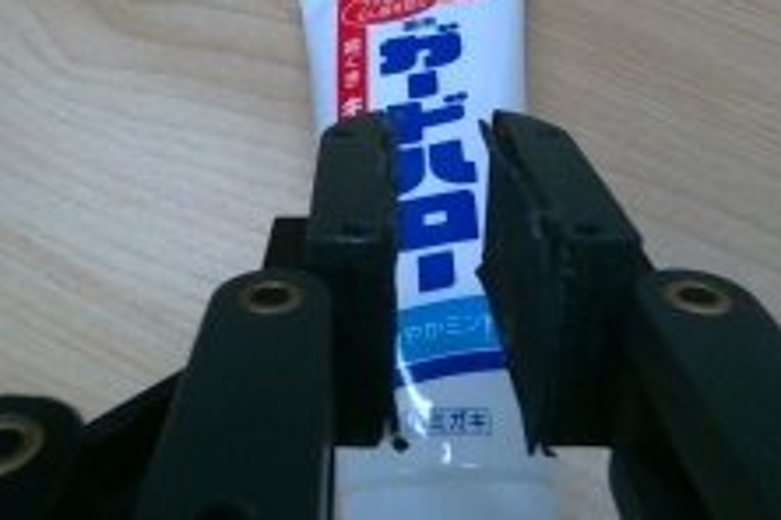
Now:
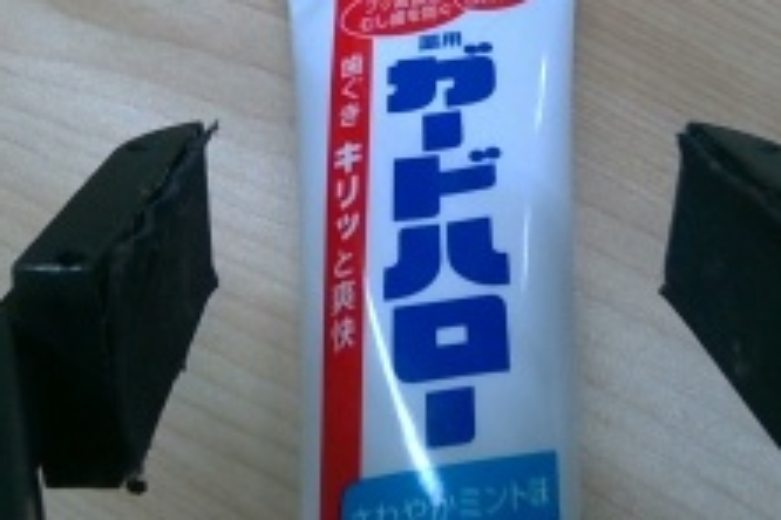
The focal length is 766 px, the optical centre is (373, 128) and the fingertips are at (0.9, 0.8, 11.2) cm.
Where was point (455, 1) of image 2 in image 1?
out of view
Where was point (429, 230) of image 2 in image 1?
[415, 150]
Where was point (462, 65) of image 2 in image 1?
[436, 39]
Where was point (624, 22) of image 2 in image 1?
[567, 10]
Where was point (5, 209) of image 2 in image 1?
[87, 181]
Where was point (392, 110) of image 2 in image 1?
[384, 73]
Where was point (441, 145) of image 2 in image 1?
[422, 94]
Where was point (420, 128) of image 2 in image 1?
[406, 83]
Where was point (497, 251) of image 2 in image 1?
[467, 160]
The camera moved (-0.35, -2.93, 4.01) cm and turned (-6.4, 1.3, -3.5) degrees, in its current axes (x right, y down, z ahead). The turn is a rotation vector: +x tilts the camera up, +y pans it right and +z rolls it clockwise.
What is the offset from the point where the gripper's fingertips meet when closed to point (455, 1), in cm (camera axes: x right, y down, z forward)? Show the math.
Same point in image 1: out of view, so can't triangulate
Depth ~ 14.9 cm
Right of the camera = (x - centre x) * depth / focal length = (455 - 373) * 14.9 / 766 = 1.6 cm
Down from the camera = (y - centre y) * depth / focal length = (1 - 128) * 14.9 / 766 = -2.5 cm
From the fingertips = (right, down, depth) - fingertips = (1.6, -2.5, 14.9) - (0.9, 0.8, 11.2) = (0.7, -3.3, 3.7) cm
Would the fingertips close on that exact spot? no
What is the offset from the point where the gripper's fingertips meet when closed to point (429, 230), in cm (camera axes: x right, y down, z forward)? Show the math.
Same point in image 1: (415, 150)
Lens distortion: small
Without the rotation = (415, 150) rotated by (6.4, -1.3, 3.5) degrees = (399, 66)
Disparity in y = 66 - 230 = -164 px
Pixels from centre = 66 - 128 = -62 px
Depth = (focal length * move down - pixels from centre * move ahead) / disparity = (766 * (-2.93) - (-62) * 4.01) / (-164) = (-2244.38 - (-248.62)) / (-164) = -1995.76 / (-164) = 12.2 cm
Right of the camera = (x - centre x) * depth / focal length = (429 - 373) * 12.2 / 766 = 0.9 cm
Down from the camera = (y - centre y) * depth / focal length = (230 - 128) * 12.2 / 766 = 1.6 cm
From the fingertips = (right, down, depth) - fingertips = (0.9, 1.6, 12.2) - (0.9, 0.8, 11.2) = (0.0, 0.8, 1.0) cm
Would the fingertips close on that exact spot? maybe
